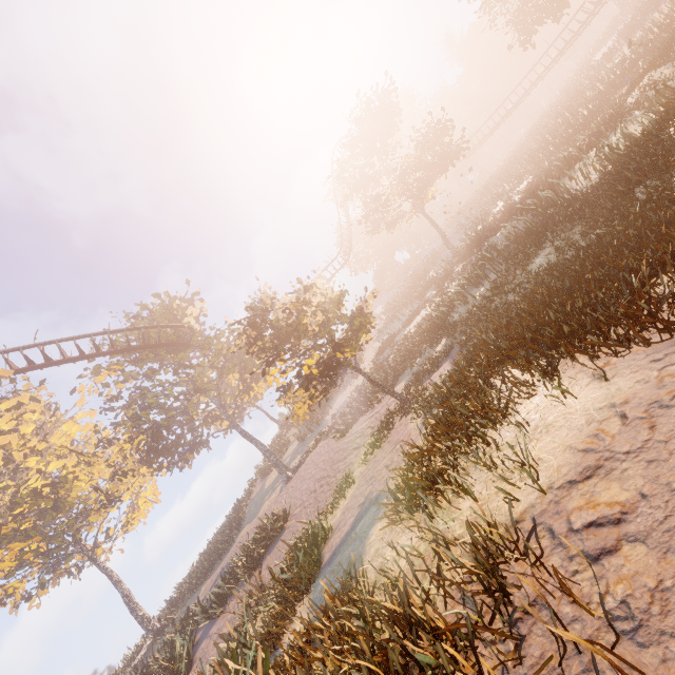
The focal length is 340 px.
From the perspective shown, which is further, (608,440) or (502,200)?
(502,200)

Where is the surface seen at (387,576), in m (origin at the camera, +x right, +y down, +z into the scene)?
(0.57, 2.70, 3.81)

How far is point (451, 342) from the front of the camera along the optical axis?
12797 millimetres

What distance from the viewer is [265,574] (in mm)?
13516

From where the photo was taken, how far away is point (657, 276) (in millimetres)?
4605

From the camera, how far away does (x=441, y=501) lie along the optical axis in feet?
14.1

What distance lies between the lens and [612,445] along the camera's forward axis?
2873mm

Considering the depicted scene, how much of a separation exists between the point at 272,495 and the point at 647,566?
2946cm

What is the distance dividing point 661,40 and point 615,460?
3084cm

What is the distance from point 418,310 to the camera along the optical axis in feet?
97.8

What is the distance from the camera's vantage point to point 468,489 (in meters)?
4.00

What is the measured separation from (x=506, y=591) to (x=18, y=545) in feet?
98.7

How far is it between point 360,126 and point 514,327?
96.4 ft

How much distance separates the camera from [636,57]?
73.0ft

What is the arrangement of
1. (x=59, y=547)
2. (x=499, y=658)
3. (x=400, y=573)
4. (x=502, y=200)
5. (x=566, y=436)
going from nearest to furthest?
(x=499, y=658) < (x=566, y=436) < (x=400, y=573) < (x=59, y=547) < (x=502, y=200)

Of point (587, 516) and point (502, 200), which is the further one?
point (502, 200)

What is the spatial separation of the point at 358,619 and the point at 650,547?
9.86 ft

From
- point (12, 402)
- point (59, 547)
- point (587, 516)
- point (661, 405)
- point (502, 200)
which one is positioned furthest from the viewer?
point (502, 200)

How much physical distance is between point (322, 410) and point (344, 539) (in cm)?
2542

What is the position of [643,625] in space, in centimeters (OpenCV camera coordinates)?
(156, 147, 172)

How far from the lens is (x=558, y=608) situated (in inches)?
84.7

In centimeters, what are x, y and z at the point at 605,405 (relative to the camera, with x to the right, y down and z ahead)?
(267, 68, 335)

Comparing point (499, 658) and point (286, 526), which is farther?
point (286, 526)
